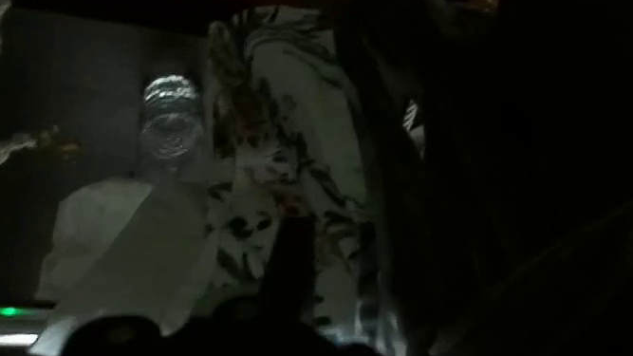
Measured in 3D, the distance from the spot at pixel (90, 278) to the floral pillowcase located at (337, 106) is 25.1 cm.
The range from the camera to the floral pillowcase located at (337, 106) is 56.7 cm.
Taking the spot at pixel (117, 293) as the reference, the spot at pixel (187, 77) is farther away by 39.0 cm.
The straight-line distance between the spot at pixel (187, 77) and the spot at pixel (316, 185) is 31.4 cm.
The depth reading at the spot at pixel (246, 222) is 46.8 cm.
